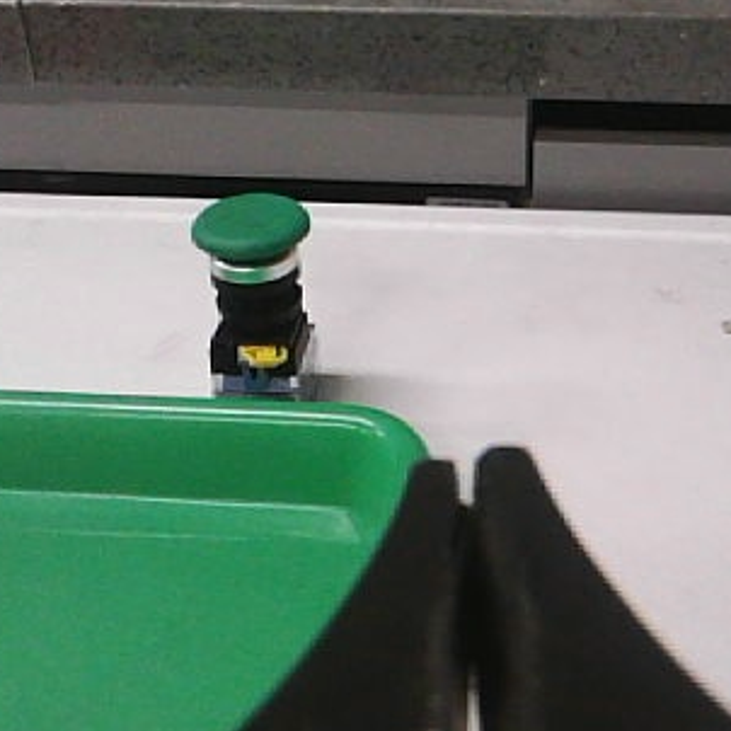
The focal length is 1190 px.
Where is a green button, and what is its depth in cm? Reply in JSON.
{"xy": [250, 228], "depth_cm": 38.2}
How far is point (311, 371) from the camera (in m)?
0.422
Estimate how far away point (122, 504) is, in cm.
38.0
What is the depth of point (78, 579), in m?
0.351
